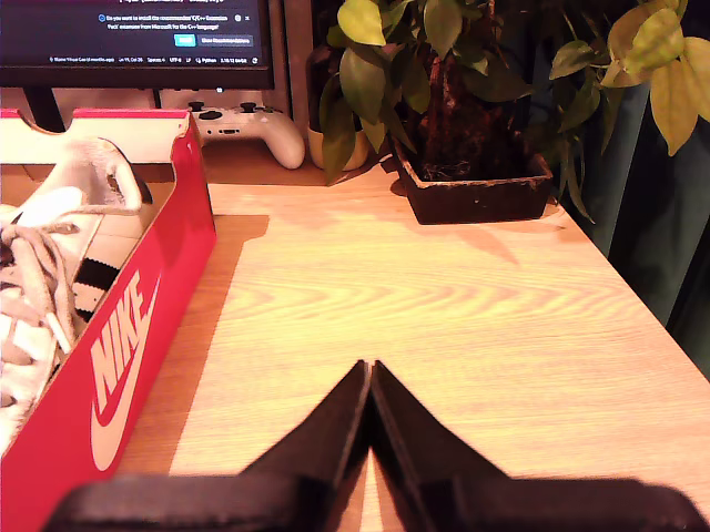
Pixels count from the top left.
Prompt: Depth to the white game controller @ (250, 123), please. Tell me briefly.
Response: Roughly 554 mm from the viewpoint.

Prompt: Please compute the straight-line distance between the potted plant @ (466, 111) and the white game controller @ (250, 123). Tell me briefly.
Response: My estimate is 233 mm.

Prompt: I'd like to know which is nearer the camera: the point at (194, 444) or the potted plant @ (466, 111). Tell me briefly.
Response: The point at (194, 444) is closest.

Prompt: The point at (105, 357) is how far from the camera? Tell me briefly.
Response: 233 mm or so.

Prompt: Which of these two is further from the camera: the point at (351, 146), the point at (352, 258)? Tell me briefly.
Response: Looks like the point at (351, 146).

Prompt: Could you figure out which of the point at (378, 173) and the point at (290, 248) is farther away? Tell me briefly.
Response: The point at (378, 173) is the farther one.

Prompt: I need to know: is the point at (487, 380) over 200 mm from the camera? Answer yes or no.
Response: yes

